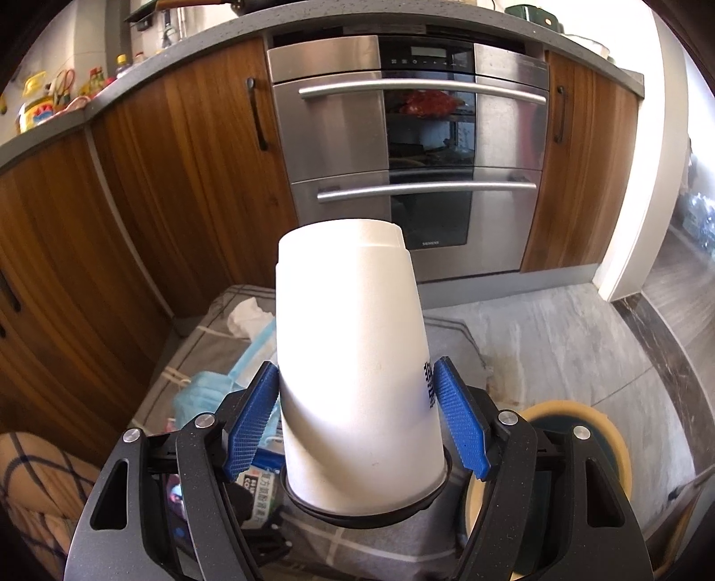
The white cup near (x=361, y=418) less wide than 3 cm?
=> No.
